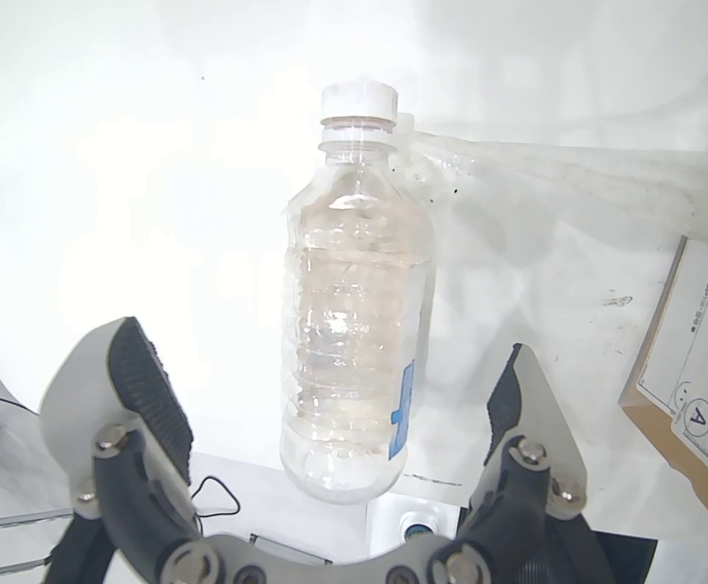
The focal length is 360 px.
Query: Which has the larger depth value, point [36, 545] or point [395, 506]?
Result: point [36, 545]
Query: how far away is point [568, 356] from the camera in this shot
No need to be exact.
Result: 0.19 m
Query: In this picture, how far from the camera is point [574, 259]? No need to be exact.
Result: 0.18 m
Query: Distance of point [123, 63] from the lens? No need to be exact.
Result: 0.19 m
